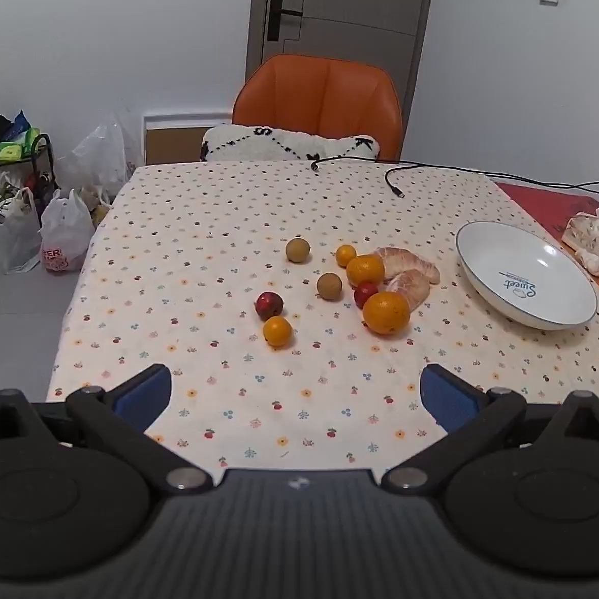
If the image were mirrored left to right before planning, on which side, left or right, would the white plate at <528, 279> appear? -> Left.
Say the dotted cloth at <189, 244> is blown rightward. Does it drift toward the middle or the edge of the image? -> The middle.
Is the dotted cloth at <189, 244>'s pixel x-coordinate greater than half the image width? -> No.
